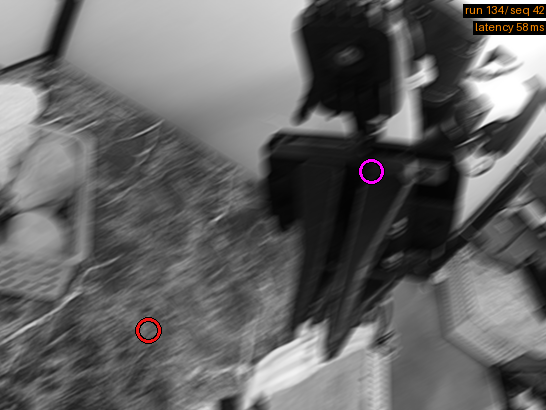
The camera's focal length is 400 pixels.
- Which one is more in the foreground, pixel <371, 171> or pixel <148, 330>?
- The closer one is pixel <371, 171>.
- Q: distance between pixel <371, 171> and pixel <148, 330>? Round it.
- It's about 35 cm.
